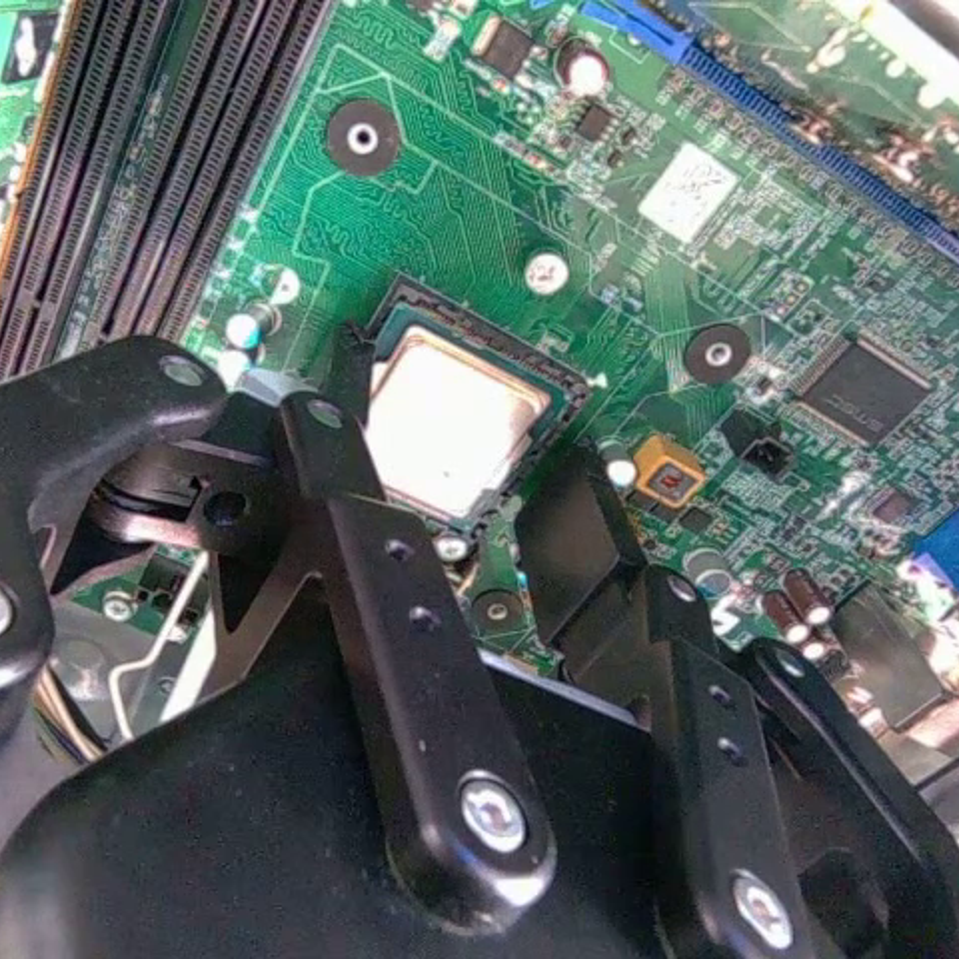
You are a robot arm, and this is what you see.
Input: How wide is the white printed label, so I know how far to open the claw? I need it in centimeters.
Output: About 1.1 cm.
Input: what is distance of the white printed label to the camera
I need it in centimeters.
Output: About 13.0 cm.
